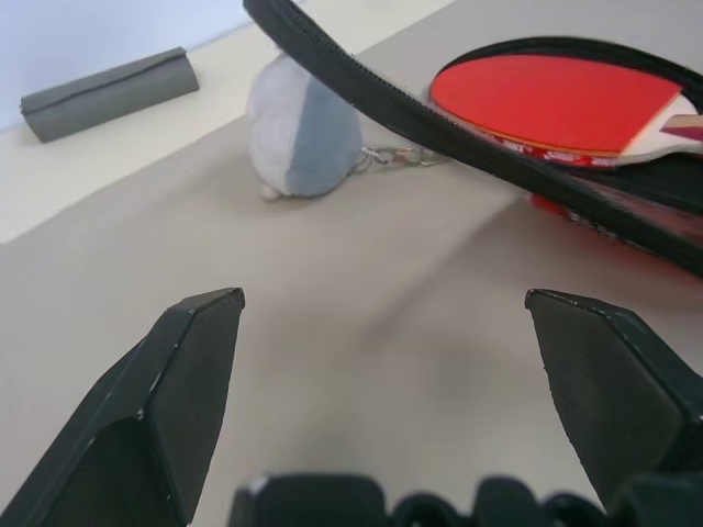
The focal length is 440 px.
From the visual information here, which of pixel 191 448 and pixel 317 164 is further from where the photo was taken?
pixel 317 164

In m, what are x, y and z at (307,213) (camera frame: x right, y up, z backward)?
(-0.025, 0.033, -0.262)

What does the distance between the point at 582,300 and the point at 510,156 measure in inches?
2.04

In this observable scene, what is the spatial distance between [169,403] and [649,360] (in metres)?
0.07

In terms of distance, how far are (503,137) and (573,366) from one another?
200mm

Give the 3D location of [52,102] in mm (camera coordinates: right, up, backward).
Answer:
(-276, 154, -398)

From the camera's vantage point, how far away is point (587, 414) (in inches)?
3.08

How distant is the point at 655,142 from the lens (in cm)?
23.8

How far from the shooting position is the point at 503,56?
0.34 m

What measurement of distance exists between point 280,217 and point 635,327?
21.4 centimetres

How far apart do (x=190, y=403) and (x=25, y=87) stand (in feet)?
1.72

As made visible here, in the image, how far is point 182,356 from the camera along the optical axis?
0.224ft

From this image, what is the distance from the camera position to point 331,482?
55 millimetres

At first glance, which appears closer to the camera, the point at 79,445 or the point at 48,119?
the point at 79,445

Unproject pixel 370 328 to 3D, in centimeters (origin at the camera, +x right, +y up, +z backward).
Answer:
(1.0, -2.8, -19.8)

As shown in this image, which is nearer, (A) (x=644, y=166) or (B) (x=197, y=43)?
(A) (x=644, y=166)

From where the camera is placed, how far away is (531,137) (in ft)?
0.82

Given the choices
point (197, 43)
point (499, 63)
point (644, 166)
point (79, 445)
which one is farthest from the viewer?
point (197, 43)

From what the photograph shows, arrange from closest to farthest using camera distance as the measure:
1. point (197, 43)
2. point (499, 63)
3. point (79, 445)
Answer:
point (79, 445) < point (499, 63) < point (197, 43)

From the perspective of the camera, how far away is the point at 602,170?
23.9 centimetres

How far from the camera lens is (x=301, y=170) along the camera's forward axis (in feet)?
0.81

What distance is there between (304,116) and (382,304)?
108 millimetres

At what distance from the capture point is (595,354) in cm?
7.6
